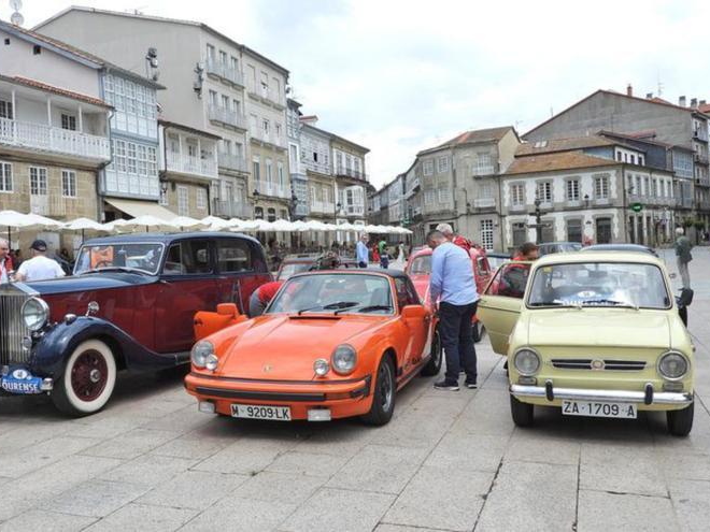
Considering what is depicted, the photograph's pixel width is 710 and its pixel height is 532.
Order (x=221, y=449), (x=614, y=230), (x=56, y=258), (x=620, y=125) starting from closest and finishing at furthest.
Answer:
1. (x=221, y=449)
2. (x=56, y=258)
3. (x=614, y=230)
4. (x=620, y=125)

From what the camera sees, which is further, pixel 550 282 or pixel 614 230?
pixel 614 230

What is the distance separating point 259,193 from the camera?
156ft

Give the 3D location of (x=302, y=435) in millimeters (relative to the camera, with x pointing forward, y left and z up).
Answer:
(5967, 459, -1492)

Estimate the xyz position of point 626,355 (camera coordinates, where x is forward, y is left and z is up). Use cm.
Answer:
(556, -219, -72)

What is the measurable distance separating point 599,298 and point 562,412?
132cm

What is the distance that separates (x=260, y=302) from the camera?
379 inches

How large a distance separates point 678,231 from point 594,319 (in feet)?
62.0

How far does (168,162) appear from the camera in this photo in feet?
120

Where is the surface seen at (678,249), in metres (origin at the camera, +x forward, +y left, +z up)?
(17.89, -8.38, 0.42)

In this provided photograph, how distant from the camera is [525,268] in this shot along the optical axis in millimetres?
9312

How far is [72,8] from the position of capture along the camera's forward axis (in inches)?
1626

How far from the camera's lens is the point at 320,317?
6.89 meters

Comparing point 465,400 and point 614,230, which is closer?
point 465,400

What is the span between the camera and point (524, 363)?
5796 mm

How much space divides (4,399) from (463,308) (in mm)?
5384

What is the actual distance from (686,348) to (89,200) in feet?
96.1

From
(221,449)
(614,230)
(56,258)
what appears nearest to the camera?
(221,449)

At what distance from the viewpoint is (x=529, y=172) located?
6677 cm

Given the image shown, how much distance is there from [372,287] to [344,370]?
1791 mm

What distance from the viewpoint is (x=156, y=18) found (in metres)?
40.8

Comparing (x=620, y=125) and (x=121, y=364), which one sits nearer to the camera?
(x=121, y=364)

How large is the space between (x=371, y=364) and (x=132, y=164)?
30.5 meters
